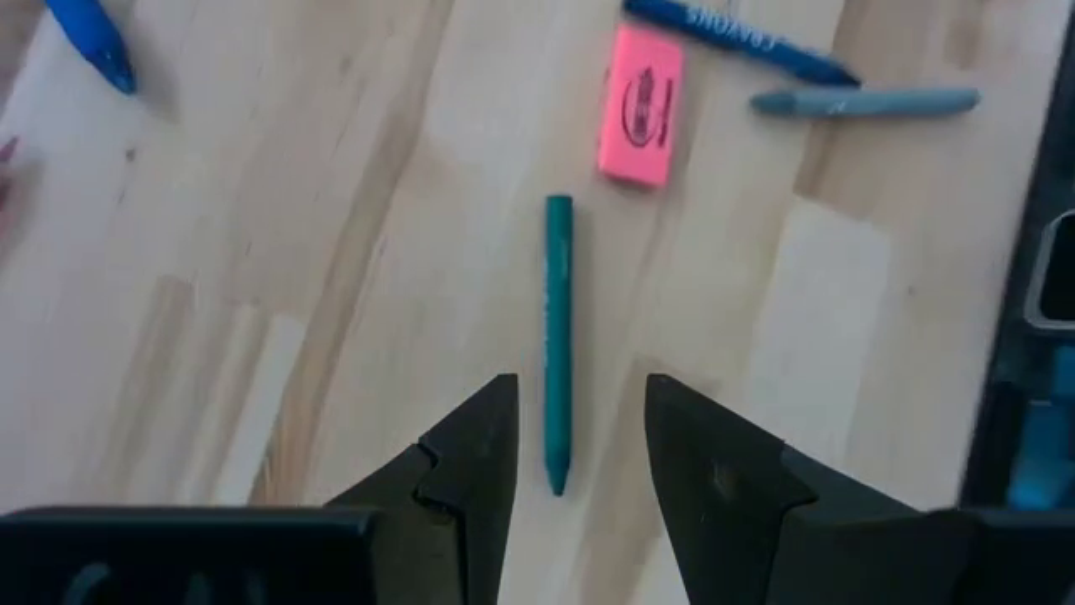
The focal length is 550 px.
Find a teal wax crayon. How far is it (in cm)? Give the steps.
Position in the image: (558, 341)
Opposite edges: (558, 195), (558, 494)
Apparent size = 494 − 195 = 299 px
Actual size ≈ 8.9 cm
Distance from the camera = focal length × actual size / apparent size = 550 × 8.9 / 299 = 16.4 cm
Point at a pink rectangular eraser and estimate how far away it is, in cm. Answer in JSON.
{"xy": [640, 123], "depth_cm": 17.1}
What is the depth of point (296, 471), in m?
0.150
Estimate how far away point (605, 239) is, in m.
0.170
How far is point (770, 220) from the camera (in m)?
0.182
